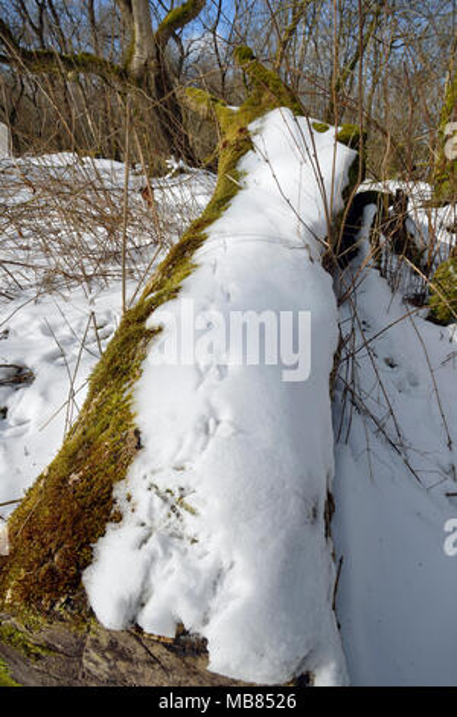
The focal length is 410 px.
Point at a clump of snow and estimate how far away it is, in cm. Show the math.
Pixel: (239, 444)
Opposite edges: (212, 668), (285, 110)
Apparent span = √((285 - 212)² + (668 - 110)²) = 563 px
Real span ≈ 130.0 cm
Depth = focal length × real span / apparent span = 410 × 130.0 / 563 = 94.7 cm
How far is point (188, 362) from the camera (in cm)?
112.4
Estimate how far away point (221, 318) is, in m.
1.223
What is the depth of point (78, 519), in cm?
95.0
